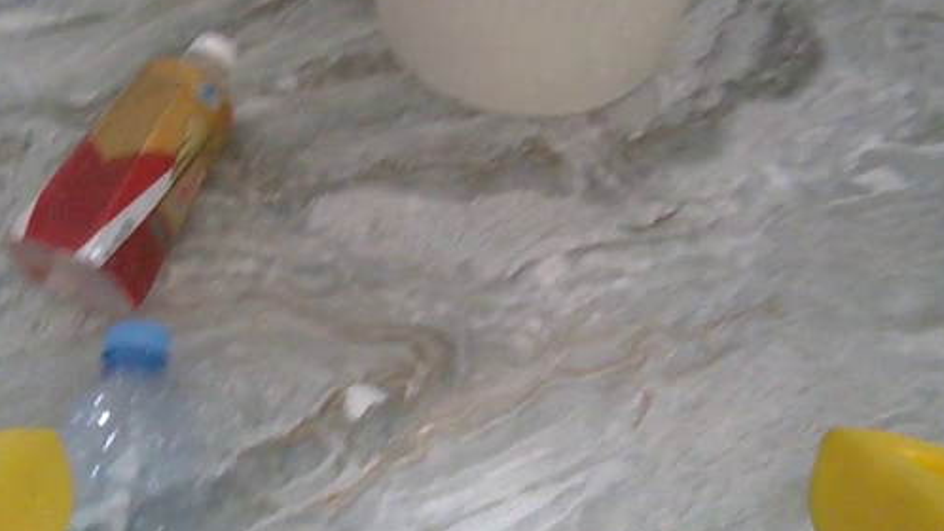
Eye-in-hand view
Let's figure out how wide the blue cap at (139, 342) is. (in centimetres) About 3.0 cm.
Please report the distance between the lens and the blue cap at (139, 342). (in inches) I'd say 14.1 in.
